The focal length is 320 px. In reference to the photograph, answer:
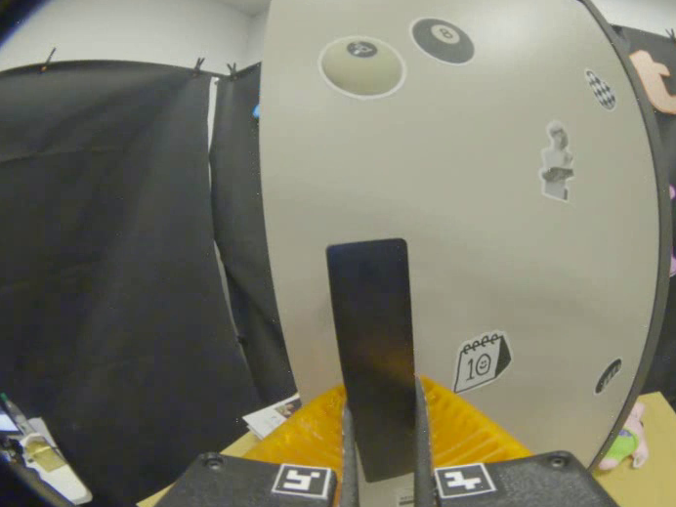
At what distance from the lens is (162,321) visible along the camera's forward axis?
87.7 cm

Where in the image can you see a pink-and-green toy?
(627, 442)

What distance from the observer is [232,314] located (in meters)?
1.066

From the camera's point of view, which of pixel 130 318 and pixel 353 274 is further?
pixel 130 318

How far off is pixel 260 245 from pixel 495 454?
3.288 feet

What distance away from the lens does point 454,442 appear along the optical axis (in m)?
0.081

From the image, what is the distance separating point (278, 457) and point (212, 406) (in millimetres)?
1099

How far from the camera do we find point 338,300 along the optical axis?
11.9cm

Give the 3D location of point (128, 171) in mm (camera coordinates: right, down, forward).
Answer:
(-708, -307, 833)

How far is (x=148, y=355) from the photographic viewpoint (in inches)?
32.31

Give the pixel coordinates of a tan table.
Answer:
(661, 474)

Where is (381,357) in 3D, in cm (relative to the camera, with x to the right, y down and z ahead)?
(1.7, 4.8, 12.1)

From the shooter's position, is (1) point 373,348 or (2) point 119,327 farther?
(2) point 119,327

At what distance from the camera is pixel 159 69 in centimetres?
85.3

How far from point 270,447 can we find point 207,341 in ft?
3.330

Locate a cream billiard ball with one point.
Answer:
(361, 65)

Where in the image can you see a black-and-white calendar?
(482, 361)

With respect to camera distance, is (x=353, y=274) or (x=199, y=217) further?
(x=199, y=217)

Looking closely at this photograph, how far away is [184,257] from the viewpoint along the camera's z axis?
3.153 feet

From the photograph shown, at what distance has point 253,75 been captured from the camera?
3.430 ft

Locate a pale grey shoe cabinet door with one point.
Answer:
(471,225)

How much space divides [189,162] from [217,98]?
38.1 cm

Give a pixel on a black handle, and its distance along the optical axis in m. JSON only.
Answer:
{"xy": [370, 341], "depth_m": 0.120}
